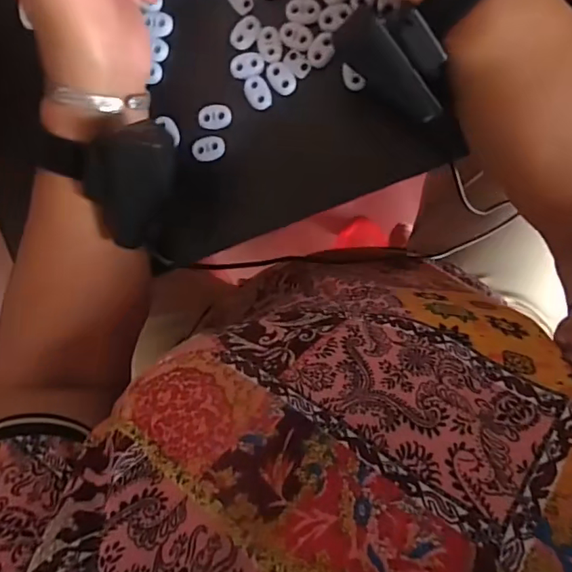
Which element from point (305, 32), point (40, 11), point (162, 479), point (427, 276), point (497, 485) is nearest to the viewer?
point (497, 485)

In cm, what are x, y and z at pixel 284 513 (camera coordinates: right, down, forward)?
(0.0, 9.3, 21.0)

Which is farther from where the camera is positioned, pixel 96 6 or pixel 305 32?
pixel 305 32

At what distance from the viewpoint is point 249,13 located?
343 mm

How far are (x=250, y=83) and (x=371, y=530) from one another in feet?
0.914

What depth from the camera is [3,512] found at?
0.238 metres

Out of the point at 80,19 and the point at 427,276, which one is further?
the point at 427,276

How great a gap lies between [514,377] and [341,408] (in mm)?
81

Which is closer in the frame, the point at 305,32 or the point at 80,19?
the point at 80,19

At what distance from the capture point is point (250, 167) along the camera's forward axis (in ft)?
1.326

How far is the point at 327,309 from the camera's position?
32.1 cm

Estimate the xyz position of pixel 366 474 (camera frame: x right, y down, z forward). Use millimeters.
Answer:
(33, 78, 212)

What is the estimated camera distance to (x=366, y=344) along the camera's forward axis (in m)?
0.268

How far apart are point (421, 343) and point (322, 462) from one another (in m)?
0.079

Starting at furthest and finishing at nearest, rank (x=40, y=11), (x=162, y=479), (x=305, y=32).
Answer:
(x=305, y=32) > (x=40, y=11) > (x=162, y=479)

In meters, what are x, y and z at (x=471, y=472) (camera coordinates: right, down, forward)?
(0.072, 0.073, 0.200)

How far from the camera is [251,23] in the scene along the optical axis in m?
0.339

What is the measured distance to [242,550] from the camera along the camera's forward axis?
0.197 meters

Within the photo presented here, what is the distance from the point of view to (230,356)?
0.902ft

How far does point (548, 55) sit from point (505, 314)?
13.8 centimetres

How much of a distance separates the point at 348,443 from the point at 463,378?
2.44 inches

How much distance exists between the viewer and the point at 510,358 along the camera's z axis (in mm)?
245

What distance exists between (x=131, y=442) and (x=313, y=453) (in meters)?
0.084
